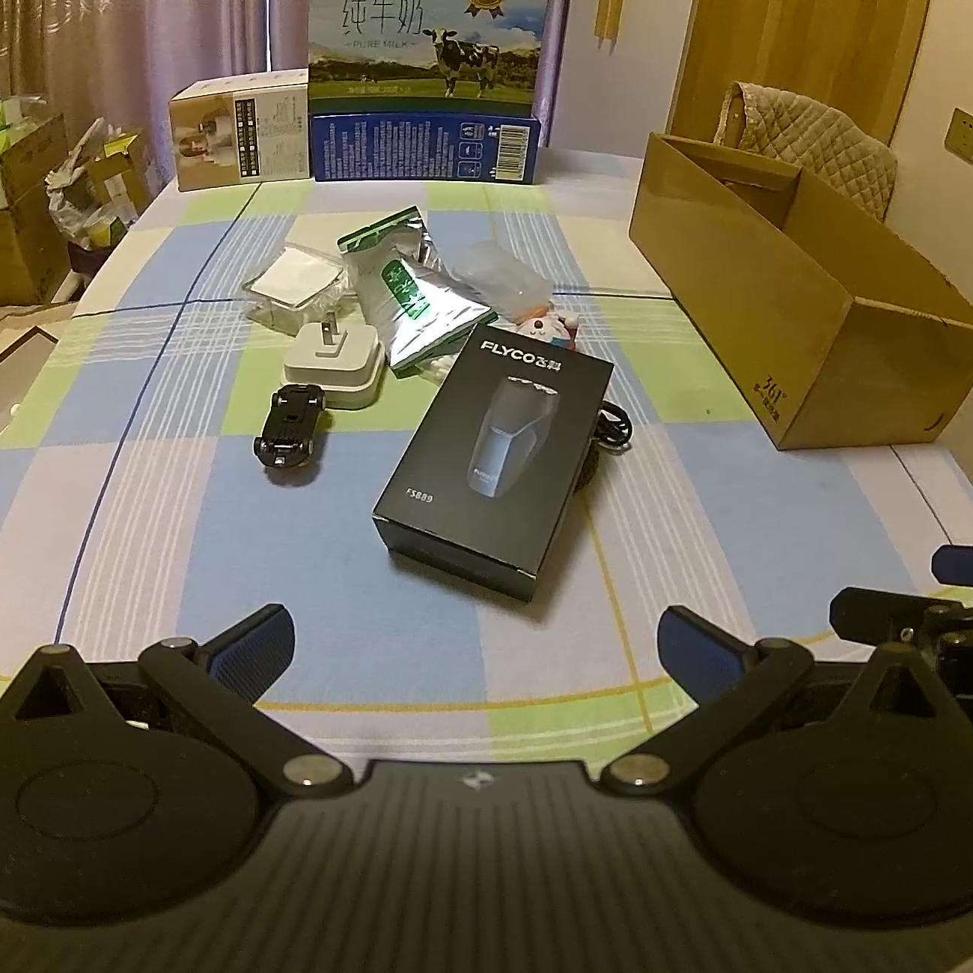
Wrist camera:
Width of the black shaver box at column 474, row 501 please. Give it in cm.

7.8 centimeters or so.

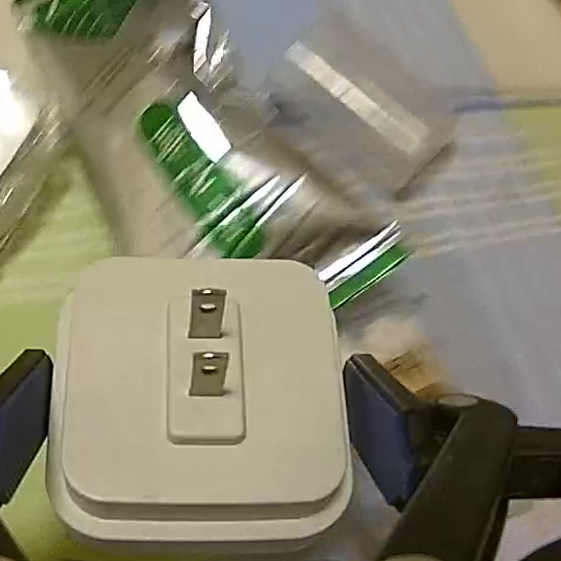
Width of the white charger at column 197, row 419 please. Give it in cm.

5.3 centimeters or so.

